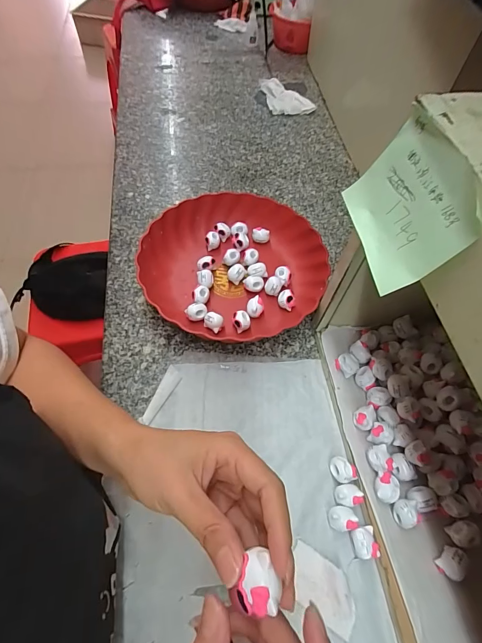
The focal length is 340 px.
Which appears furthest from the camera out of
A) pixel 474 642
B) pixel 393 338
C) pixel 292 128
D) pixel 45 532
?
pixel 292 128

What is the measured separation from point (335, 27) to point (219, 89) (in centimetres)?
33.6

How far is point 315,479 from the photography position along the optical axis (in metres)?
0.346

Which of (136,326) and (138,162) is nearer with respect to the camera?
(136,326)

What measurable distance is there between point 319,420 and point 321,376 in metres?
0.052

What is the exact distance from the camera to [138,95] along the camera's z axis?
0.756m

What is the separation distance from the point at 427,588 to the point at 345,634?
81mm

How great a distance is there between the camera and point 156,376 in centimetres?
39.8

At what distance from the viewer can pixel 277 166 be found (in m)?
0.625

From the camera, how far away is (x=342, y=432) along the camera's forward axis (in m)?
0.359

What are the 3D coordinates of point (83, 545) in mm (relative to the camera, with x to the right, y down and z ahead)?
(-103, 147, 221)

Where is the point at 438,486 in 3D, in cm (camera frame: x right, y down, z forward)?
(18.7, 15.6, 32.0)

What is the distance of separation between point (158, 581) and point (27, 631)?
0.463ft

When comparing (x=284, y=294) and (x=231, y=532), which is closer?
(x=231, y=532)

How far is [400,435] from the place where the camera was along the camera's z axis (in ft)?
1.105

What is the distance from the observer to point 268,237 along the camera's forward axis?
1.665 feet

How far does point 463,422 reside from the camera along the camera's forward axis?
316mm

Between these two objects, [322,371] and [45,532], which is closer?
[45,532]

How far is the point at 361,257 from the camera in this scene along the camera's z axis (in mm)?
304

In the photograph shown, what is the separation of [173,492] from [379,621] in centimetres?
25.4

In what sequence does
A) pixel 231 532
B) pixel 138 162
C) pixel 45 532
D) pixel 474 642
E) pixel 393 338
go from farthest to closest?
pixel 138 162
pixel 393 338
pixel 474 642
pixel 45 532
pixel 231 532

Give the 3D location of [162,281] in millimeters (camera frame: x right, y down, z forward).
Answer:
(-109, -56, 467)
